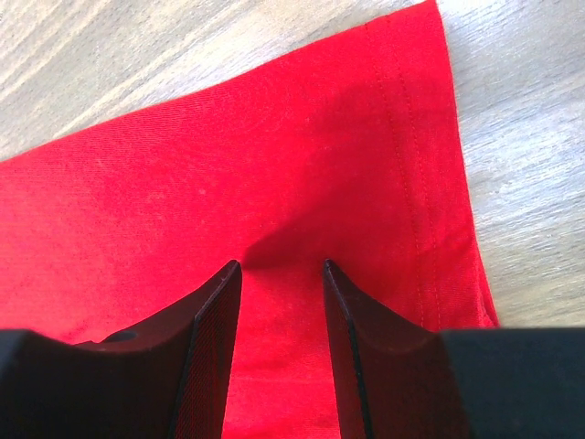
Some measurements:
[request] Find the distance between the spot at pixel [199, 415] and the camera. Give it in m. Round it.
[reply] 0.09m
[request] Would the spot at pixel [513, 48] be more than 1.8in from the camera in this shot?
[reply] Yes
